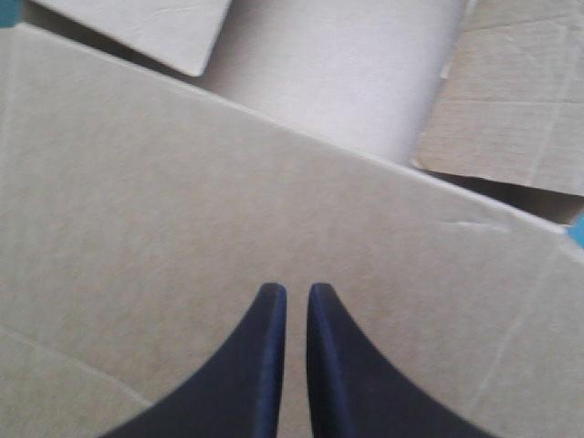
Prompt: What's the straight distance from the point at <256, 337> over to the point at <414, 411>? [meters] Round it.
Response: 0.03

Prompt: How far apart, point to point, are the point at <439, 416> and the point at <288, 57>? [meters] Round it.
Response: 0.28

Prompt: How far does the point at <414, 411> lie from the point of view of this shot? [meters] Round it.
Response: 0.07

